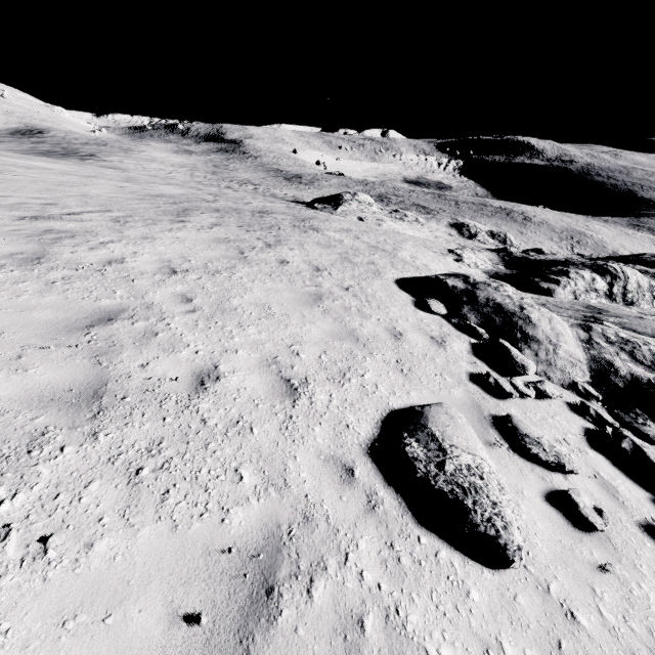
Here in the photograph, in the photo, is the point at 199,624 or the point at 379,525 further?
the point at 379,525

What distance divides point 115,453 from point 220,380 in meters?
1.42

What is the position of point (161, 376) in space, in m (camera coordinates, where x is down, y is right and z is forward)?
(0.59, -2.03, 4.00)

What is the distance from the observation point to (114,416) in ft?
10.9

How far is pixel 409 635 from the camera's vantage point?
2477 mm

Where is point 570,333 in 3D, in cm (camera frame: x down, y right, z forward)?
(15, 662, 892)

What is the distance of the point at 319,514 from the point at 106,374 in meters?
2.86

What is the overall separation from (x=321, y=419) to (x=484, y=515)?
200 centimetres

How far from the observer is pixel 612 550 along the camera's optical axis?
3846mm

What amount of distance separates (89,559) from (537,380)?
27.5 ft

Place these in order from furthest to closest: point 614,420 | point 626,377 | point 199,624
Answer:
point 626,377, point 614,420, point 199,624

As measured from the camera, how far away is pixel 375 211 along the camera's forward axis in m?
33.0

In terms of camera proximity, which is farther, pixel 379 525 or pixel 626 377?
pixel 626 377

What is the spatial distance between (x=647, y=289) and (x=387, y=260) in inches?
659

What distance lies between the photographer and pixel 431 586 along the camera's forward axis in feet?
9.25

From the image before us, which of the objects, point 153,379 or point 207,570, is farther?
point 153,379

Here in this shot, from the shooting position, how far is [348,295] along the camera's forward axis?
8.41 metres

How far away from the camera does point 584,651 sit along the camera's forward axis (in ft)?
9.07

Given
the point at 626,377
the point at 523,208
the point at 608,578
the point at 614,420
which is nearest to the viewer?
the point at 608,578

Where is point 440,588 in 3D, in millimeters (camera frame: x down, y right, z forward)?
(2258, 977, 2828)

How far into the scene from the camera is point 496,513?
3.34m

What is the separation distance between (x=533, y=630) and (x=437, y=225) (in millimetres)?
35546

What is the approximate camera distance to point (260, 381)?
441cm
